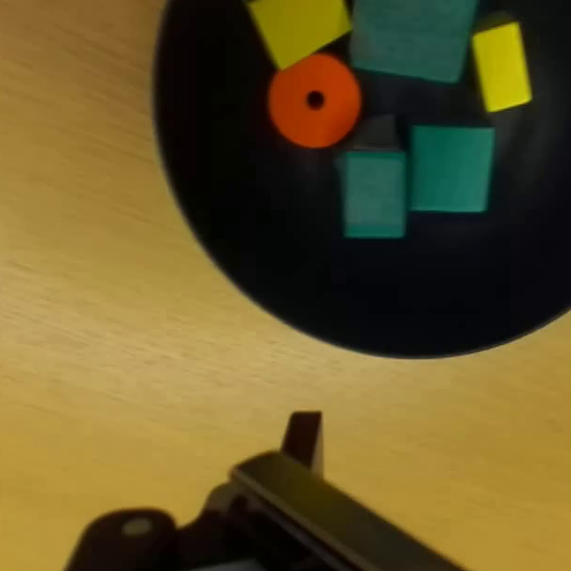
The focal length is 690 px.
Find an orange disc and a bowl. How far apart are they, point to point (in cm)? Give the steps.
Orange disc: pixel (339, 118), depth ≈ 27.0 cm
Bowl: pixel (432, 299), depth ≈ 29.2 cm
Gap in the image plane ≈ 8.0 cm
Depth gap = 29.2 - 27.0 = 2.2 cm
Straight-line distance = √(gap in the image plane² + depth gap²) = √(8.0² + 2.2²) = 8.3 cm
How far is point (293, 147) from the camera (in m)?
0.285
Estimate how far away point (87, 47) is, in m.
0.268
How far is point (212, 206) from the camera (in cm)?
24.7
